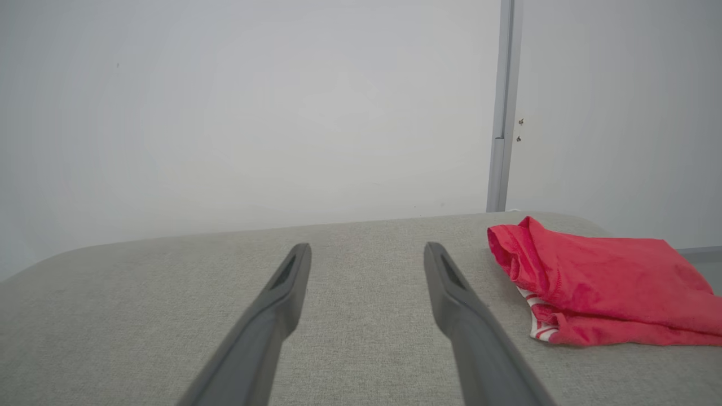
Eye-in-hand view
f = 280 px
<question>The garment at (597,281) — depth?</question>
<answer>roughly 25.1 cm</answer>
<question>Check: point (211,173) nearer than 30 cm to camera? Reply YES or NO.</question>
<answer>NO</answer>
<question>Checking: how far is point (507,247) from my camera right now?</question>
<answer>roughly 28.7 cm</answer>
<question>Tell me how much more distant point (458,67) is than point (101,362).</question>
<answer>roughly 29.7 cm</answer>
<question>Camera-to-point (251,31) range?</question>
<answer>roughly 53.9 cm</answer>
<question>Say the depth of point (515,179).</question>
<answer>roughly 66.4 cm</answer>
